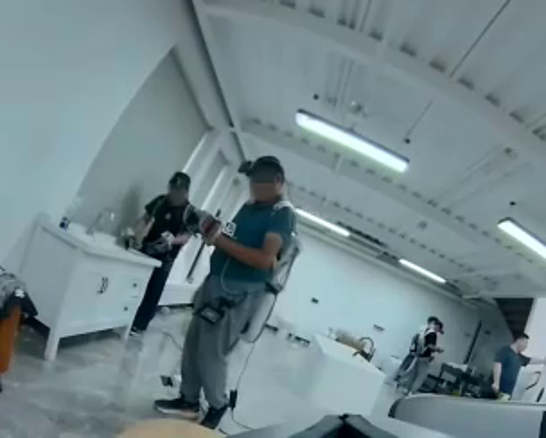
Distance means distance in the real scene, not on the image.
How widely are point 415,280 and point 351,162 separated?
247.5 cm

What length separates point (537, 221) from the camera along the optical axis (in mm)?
2194

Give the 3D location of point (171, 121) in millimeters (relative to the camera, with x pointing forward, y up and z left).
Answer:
(2881, 1031, 1069)

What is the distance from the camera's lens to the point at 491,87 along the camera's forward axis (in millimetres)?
1468

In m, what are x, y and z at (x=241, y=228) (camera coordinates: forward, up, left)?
(1.547, -0.053, 0.176)

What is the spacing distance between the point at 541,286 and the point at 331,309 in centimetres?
359.2

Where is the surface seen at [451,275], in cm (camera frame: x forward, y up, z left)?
(400.1, -91.3, -313.9)

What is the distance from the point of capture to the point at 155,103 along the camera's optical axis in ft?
8.305

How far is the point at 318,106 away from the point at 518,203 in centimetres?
241.5

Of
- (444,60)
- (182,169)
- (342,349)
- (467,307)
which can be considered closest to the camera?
(444,60)

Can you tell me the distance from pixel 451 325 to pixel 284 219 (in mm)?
4384

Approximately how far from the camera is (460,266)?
3.988 meters

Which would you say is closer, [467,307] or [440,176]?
[440,176]

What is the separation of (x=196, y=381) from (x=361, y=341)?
3.274m

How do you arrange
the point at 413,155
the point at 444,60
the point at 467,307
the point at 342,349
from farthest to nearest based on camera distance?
1. the point at 467,307
2. the point at 342,349
3. the point at 413,155
4. the point at 444,60

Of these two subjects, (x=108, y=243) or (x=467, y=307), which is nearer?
(x=108, y=243)

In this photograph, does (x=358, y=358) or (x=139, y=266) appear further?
(x=358, y=358)

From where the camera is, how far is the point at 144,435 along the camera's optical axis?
25.21 inches

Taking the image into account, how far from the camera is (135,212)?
9.473 ft

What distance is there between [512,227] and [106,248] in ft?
11.860

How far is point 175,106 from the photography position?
283.3cm

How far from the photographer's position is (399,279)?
427.3 cm

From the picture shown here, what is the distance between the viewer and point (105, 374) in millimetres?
1600
